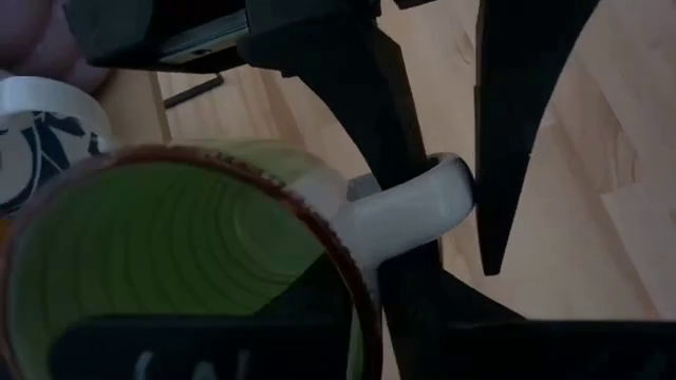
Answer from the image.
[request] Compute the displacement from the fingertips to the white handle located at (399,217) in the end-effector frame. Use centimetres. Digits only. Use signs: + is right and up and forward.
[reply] [+0, +2, -2]
